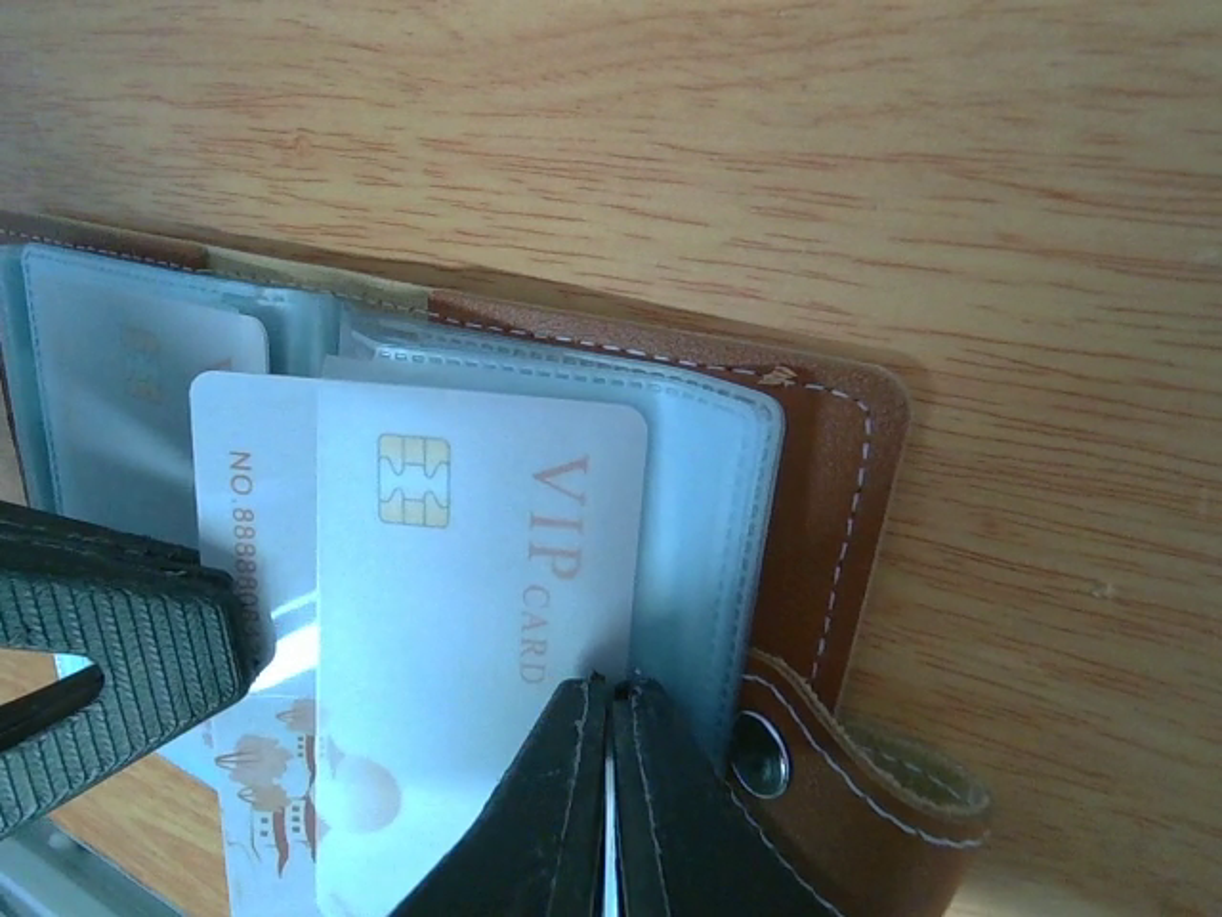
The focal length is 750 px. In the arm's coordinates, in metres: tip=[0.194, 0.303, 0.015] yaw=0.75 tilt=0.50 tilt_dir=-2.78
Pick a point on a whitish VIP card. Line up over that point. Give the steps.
Whitish VIP card: at (482, 514)
Spot straight below the gripper: (634, 691)
Gap right in the image ~ -0.013 m
Gap up in the image ~ 0.027 m
Image right, in the arm's axes = (cos(yaw), sin(yaw)) = (cos(0.75), sin(0.75)) = (0.732, 0.682)
Image up, in the arm's axes = (-sin(yaw), cos(yaw)) = (-0.682, 0.732)
Move = gap right * image right + gap up * image up = -0.013 * (0.732, 0.682) + 0.027 * (-0.682, 0.732) = (-0.028, 0.011) m
Goal = tip + move = (0.194, 0.303) + (-0.028, 0.011) = (0.166, 0.314) m
Distance to move = sqrt((-0.028)**2 + 0.011**2) = 0.030 m
Already lined up (within 0.02 m)? 0.030 >= 0.02, so no
